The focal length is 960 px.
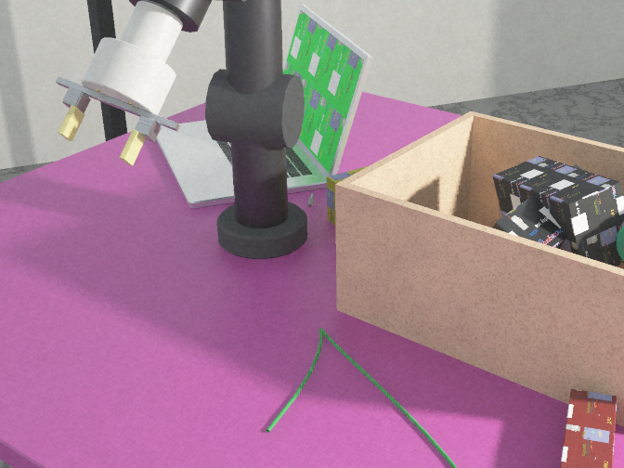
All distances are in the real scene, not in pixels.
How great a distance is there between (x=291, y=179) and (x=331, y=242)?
19.9 cm

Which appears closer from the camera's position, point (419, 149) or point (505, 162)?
point (419, 149)

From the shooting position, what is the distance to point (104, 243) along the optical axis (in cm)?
134.8

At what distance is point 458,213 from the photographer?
1332 millimetres

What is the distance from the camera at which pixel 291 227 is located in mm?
1301

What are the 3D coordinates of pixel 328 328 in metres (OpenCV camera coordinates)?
(0.019, 0.112, 1.143)

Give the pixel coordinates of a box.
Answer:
[569,203]

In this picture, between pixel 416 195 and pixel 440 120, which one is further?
pixel 440 120

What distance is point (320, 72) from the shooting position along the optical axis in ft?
5.162

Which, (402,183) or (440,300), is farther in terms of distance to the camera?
(402,183)

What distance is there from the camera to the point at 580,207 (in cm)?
102.5

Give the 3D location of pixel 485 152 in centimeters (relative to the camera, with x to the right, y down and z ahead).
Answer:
(23.6, -11.1, 129.8)

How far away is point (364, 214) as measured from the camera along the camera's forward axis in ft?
3.568

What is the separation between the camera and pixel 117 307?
1197mm

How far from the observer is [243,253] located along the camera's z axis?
1295 millimetres

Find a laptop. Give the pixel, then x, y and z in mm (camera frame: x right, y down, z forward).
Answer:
(323, 126), at (19, -172, 1536)

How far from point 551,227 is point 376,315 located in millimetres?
232

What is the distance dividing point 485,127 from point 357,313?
0.324 metres

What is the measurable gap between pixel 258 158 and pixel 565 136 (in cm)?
39.8
